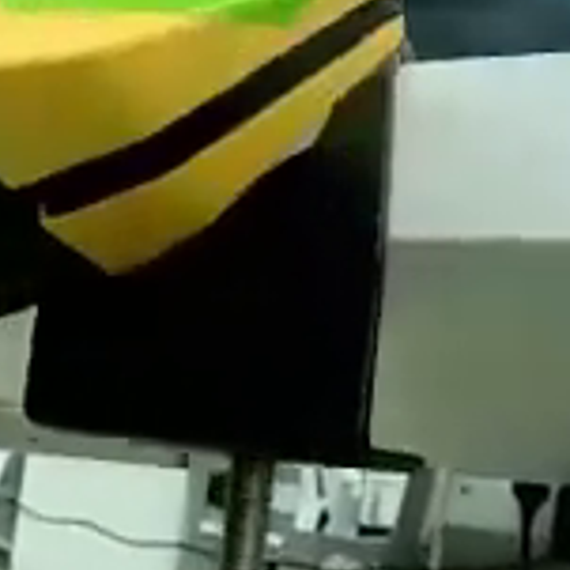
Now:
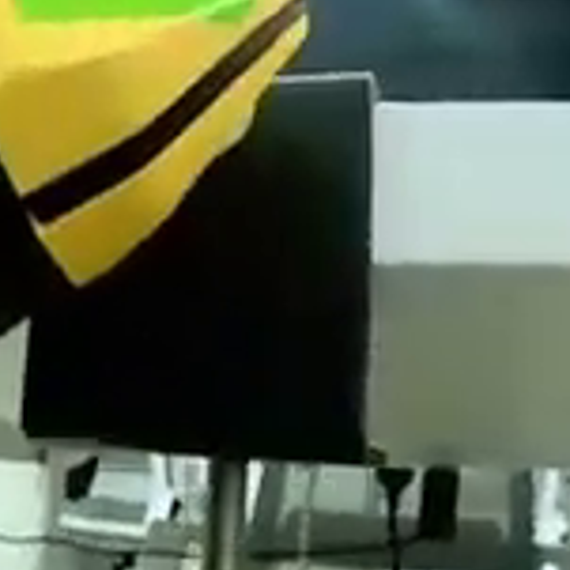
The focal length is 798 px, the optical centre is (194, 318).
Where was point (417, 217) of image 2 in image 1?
[463, 186]
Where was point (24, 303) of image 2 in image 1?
[41, 281]
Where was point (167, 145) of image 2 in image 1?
moved
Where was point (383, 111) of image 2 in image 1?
moved
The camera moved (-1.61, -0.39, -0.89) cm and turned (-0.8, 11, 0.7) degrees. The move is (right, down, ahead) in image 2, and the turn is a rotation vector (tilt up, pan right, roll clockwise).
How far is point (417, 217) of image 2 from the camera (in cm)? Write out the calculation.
In image 1: (463, 186)
Lens distortion: too large to triangulate
Depth ≈ 10.6 cm
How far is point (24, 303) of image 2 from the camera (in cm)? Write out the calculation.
In image 1: (41, 281)
Lens distortion: small
With the camera's turn undone = (41, 281) rotated by (0.8, -11, -0.7) degrees = (-127, 270)
Disparity in x = -127 − 24 = -151 px
Pixels from centre = -127 − 194 = -321 px
Depth = (focal length × move right − pixels from centre × move ahead) / disparity = (798 × (-1.61) − (-321) × (-0.89)) / (-151) = (-1284.78 − 285.69) / (-151) = -1570.47 / (-151) = 10.4 cm
